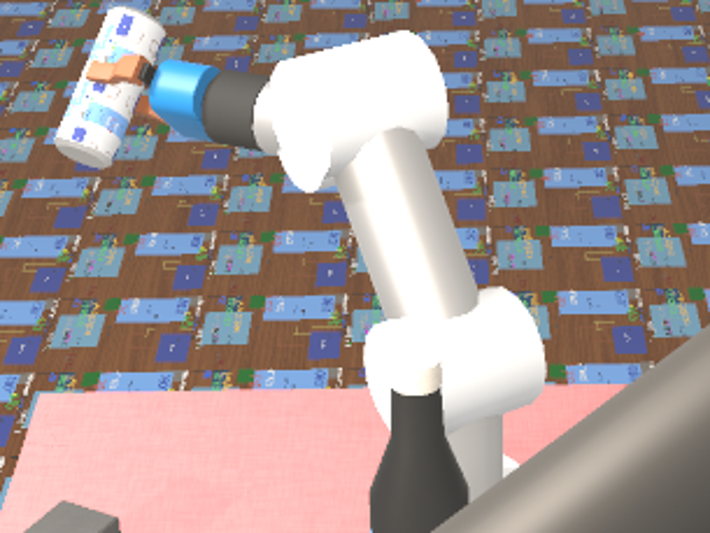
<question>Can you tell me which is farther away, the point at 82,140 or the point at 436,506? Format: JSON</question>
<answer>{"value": "point at 82,140"}</answer>
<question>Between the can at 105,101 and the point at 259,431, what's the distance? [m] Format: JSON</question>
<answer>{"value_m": 0.35}</answer>
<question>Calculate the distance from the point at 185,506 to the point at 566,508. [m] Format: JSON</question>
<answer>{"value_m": 0.96}</answer>
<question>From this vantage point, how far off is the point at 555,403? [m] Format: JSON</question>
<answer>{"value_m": 1.56}</answer>
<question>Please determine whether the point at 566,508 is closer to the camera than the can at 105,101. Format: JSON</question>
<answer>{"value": true}</answer>
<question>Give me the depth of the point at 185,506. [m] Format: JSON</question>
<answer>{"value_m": 1.45}</answer>
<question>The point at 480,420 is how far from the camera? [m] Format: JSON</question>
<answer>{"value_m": 1.34}</answer>
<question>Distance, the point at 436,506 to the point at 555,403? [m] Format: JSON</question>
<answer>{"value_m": 0.39}</answer>
